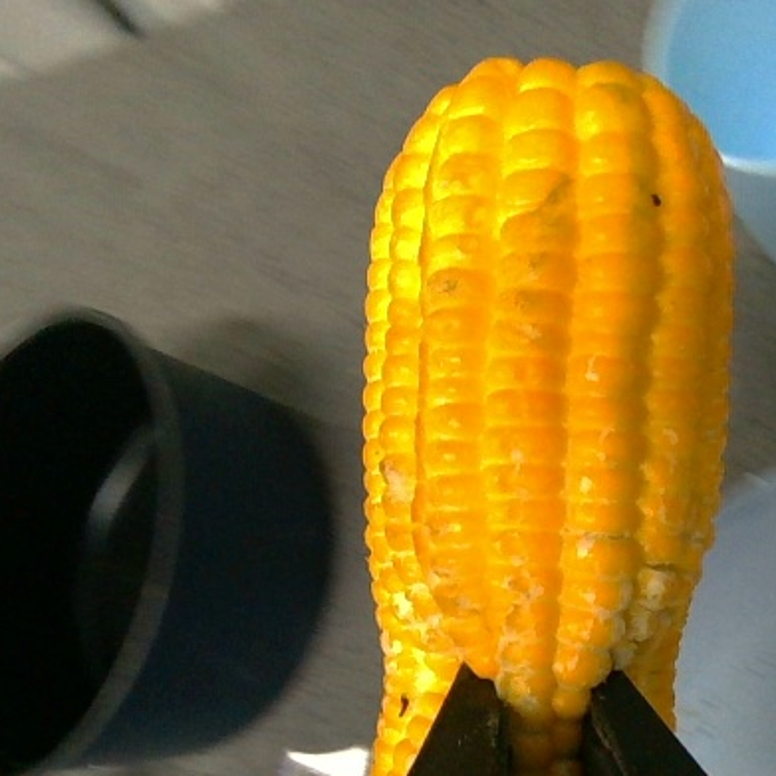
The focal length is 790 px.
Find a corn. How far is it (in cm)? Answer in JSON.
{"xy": [548, 306], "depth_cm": 8.6}
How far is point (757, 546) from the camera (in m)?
0.213
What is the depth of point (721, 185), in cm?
9.7
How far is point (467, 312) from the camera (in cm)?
8.9
